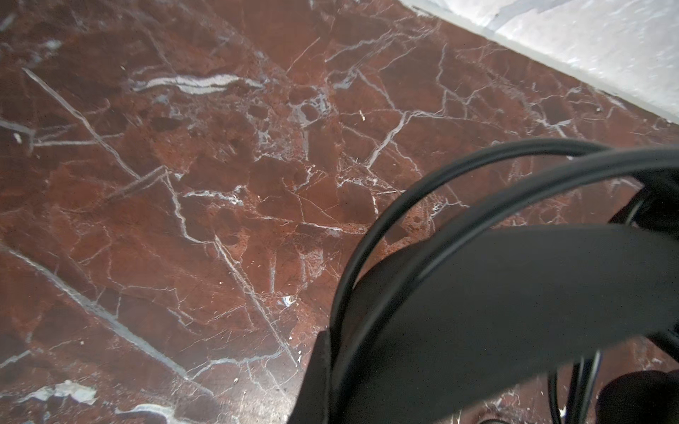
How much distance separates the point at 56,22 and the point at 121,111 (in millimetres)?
104

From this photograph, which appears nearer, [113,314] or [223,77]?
[113,314]

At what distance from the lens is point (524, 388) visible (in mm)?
264

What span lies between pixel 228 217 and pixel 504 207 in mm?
231

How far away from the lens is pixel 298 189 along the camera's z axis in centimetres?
25.0

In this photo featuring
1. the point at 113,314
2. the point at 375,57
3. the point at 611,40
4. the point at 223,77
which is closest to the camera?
the point at 113,314

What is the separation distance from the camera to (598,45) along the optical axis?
1.056 feet

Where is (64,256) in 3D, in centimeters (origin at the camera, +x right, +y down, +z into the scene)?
(-24.3, 3.8, 21.0)

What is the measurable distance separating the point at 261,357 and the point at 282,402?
0.143ft

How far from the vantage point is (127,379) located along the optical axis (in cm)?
20.7

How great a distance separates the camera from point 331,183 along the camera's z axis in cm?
25.6

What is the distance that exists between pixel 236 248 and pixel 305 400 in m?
0.19

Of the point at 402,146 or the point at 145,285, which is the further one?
the point at 402,146

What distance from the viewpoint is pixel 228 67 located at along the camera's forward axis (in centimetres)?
25.4

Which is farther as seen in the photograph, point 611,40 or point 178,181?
point 611,40

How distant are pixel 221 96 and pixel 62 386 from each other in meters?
0.28

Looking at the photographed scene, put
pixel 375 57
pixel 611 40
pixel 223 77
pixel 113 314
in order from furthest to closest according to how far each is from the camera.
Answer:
pixel 611 40
pixel 375 57
pixel 223 77
pixel 113 314

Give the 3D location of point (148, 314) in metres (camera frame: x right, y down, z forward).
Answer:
(-0.172, 0.088, 0.215)

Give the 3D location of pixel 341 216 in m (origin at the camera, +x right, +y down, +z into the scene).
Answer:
(0.003, 0.005, 0.254)

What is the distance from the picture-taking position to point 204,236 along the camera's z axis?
0.23 m

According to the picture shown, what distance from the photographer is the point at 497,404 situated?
257 millimetres

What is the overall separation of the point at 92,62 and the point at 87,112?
49 mm

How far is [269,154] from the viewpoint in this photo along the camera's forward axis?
9.83 inches
